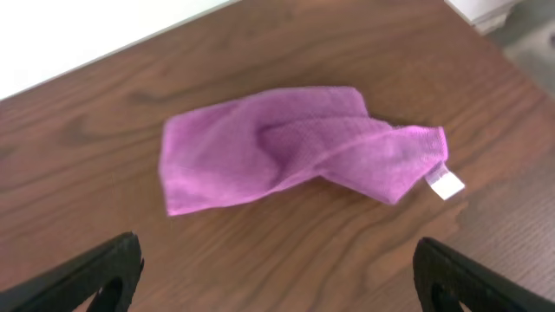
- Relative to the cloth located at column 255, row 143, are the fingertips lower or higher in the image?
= lower
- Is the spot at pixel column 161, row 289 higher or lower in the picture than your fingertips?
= lower
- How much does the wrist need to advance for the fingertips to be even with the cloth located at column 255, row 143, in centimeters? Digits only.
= 14
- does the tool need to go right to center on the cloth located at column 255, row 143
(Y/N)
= N
